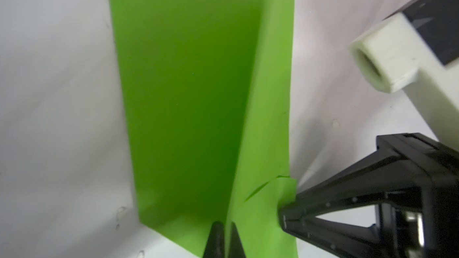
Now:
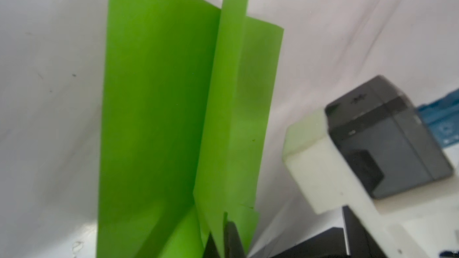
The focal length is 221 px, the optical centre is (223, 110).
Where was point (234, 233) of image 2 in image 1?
on the gripper
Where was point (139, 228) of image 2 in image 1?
[181, 197]
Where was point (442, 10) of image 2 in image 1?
hidden
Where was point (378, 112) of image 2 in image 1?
moved
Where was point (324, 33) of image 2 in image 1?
[341, 28]
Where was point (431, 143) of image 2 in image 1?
moved
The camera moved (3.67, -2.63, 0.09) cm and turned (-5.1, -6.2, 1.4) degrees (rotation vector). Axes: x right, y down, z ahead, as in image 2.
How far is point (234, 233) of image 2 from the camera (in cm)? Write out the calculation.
Match in image 1: it moves with the camera, so can't triangulate
Estimated depth: about 8.4 cm
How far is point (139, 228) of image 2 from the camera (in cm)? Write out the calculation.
Match in image 1: (181, 197)
Lens distortion: small, but non-square pixels can throw off triangulation
Estimated depth: about 11.6 cm
